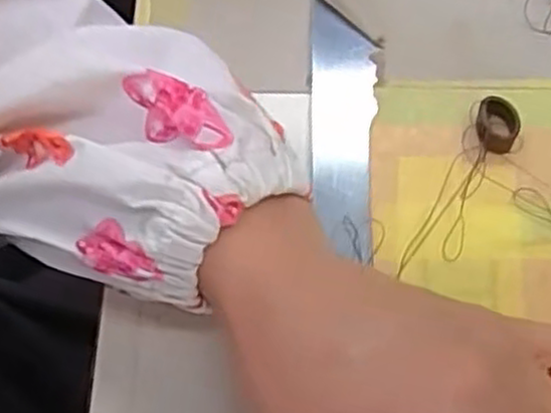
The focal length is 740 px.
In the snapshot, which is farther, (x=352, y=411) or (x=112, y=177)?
(x=112, y=177)

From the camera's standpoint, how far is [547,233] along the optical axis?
27.0 centimetres

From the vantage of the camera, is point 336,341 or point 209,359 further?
point 209,359

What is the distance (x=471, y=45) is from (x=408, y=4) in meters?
0.032

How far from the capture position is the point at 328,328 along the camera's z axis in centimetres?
19.4

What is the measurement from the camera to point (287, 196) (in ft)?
0.764

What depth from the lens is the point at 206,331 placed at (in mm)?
266

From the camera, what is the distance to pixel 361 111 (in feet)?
0.986

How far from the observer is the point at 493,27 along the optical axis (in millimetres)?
315

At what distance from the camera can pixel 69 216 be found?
0.746 feet

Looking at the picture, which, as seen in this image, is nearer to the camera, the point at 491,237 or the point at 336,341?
the point at 336,341

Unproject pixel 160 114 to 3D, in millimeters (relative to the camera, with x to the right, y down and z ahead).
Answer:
(-34, -27, 224)

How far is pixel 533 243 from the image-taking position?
26.9cm

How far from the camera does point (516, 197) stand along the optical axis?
276mm

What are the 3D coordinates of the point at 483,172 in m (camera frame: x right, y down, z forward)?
(0.079, -0.013, 0.281)

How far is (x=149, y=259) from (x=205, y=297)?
26 mm

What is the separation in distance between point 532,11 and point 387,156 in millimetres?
93

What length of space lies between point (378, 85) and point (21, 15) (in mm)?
135

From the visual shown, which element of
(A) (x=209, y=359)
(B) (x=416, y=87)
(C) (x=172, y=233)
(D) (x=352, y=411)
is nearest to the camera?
(D) (x=352, y=411)

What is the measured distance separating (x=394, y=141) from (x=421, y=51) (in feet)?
0.147

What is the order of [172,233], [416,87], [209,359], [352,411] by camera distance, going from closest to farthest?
[352,411]
[172,233]
[209,359]
[416,87]

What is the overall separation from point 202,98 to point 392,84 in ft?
0.356

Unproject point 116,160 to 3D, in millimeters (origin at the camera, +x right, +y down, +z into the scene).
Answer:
(-45, -13, 216)
